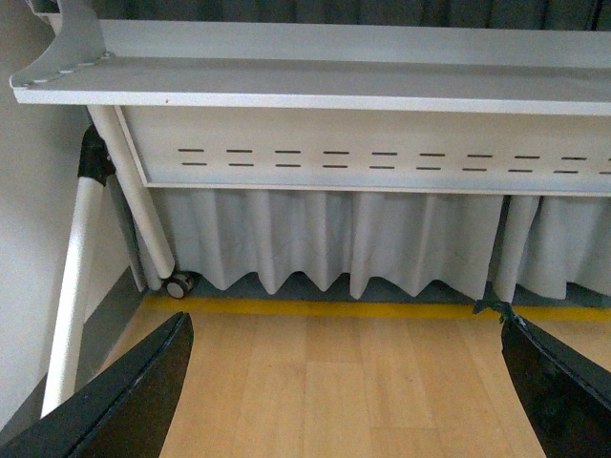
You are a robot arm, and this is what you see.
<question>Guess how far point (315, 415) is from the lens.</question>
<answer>69.7 centimeters</answer>
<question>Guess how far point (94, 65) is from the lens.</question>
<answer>60.1 centimeters</answer>
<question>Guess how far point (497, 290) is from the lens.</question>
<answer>88.8 centimeters</answer>
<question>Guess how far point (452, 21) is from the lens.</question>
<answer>68.7 centimeters</answer>
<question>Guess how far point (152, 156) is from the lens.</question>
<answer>69.1 centimeters</answer>
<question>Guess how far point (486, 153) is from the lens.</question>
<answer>69.4 centimeters</answer>
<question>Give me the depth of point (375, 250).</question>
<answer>88.3 centimeters</answer>
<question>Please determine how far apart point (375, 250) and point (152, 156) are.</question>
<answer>51.4 centimeters</answer>
